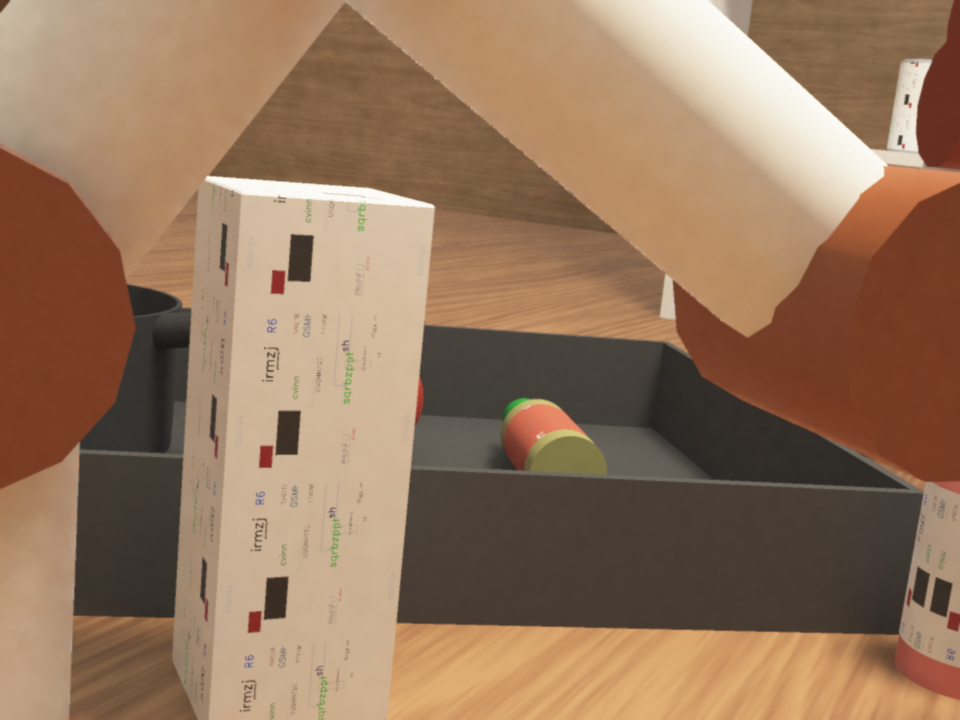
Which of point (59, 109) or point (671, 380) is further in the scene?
point (671, 380)

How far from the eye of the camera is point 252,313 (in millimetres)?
410

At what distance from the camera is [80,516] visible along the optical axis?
1.718 ft

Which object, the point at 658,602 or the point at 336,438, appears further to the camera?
the point at 658,602

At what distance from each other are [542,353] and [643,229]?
0.631 metres

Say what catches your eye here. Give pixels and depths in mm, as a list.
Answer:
- bottle (547, 440): 733 mm

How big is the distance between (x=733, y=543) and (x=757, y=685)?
0.242 feet

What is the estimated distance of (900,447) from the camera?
12.24 inches

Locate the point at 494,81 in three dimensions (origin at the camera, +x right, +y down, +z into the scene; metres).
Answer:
(0.004, -0.072, 0.309)

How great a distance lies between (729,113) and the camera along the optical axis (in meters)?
0.307

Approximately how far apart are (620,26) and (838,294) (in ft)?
0.285

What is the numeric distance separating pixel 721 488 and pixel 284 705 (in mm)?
237

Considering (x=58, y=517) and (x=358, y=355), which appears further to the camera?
(x=358, y=355)

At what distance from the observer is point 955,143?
0.720 meters

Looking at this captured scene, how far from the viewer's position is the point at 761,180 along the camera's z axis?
310mm

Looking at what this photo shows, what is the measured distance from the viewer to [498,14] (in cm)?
29.7

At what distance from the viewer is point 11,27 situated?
0.283 meters

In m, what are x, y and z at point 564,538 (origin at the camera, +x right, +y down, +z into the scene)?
(0.040, 0.084, 0.565)
